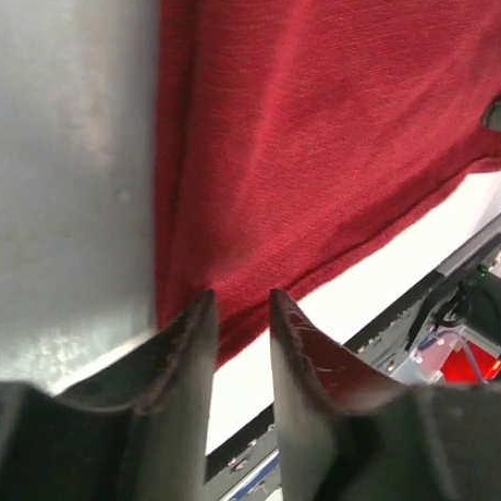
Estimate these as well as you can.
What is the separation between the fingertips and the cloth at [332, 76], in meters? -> 0.073
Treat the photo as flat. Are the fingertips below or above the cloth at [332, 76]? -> below
